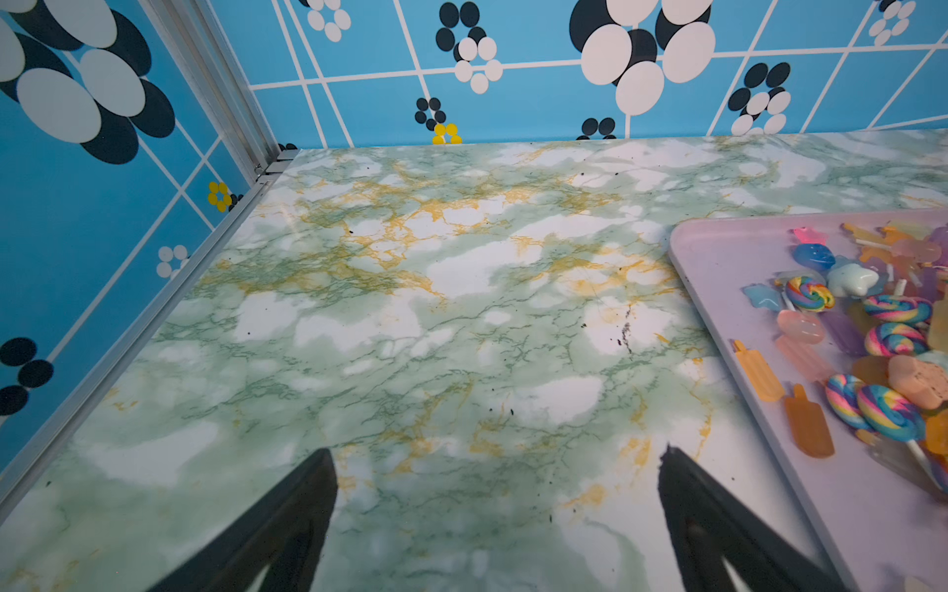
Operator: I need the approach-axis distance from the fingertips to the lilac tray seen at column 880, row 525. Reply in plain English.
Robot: 2.2 cm more.
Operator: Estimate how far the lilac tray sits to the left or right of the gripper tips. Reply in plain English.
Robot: That's 17.3 cm to the right.
